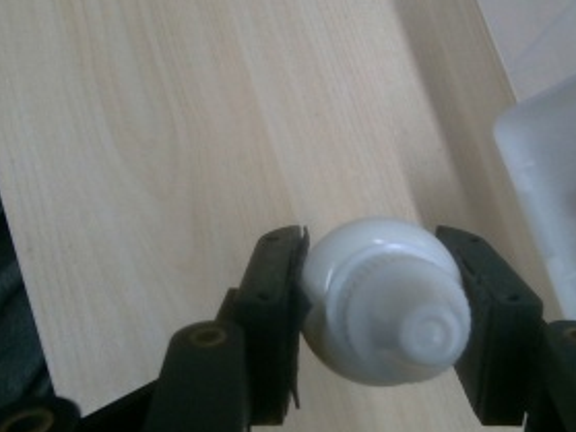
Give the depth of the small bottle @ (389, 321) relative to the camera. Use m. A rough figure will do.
About 0.07 m.
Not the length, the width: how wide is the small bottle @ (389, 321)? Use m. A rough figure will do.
About 0.03 m.
